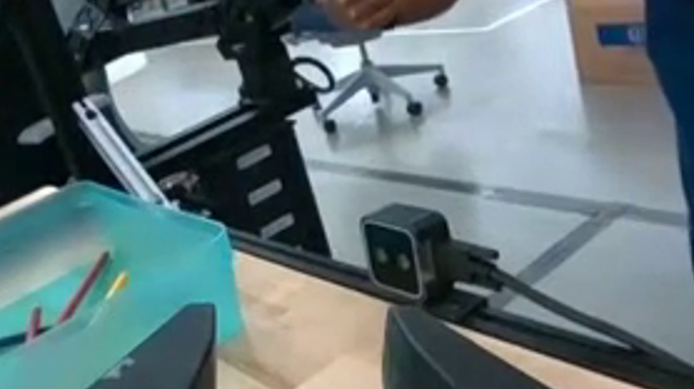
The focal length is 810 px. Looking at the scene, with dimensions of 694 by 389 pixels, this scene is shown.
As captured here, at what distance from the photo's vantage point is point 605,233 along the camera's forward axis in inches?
90.61

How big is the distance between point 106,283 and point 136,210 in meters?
0.078

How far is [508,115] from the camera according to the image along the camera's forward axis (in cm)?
336.4

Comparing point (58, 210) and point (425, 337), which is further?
point (58, 210)

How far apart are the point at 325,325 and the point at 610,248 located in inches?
73.73

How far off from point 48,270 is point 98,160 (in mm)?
154

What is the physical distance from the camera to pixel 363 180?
3.130 meters

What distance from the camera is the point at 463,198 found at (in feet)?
9.003

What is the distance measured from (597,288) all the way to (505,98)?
1.633 meters

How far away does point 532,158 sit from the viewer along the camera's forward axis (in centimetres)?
289.8

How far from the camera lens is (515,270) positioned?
223.9 cm

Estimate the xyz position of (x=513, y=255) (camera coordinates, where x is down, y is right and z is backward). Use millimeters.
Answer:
(170, 448, -2310)

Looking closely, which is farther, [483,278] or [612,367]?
[483,278]

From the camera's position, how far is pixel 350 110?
4.013 m

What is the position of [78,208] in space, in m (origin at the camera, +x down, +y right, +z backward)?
(0.012, -0.233, -0.677)

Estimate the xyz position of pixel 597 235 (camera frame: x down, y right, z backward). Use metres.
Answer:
(0.113, 0.670, -2.299)

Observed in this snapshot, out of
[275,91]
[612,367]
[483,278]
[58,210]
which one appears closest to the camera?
[612,367]

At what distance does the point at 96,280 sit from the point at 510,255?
1.798m

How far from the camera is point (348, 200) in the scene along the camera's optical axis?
298.4 centimetres

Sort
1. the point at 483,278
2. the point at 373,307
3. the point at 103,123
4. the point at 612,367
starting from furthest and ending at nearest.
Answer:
the point at 103,123, the point at 373,307, the point at 483,278, the point at 612,367

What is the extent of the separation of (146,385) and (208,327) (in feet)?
0.064

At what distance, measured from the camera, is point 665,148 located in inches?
106.69

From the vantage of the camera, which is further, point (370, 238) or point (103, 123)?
point (103, 123)
